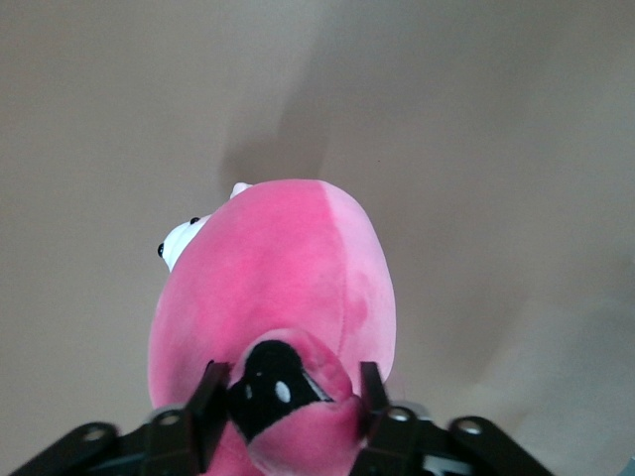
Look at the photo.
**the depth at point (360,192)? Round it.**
0.50 m

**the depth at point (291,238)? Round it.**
0.17 m

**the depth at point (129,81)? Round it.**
0.45 m

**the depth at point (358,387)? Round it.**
0.15 m

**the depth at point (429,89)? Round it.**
0.45 m

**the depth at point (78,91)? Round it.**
0.45 m

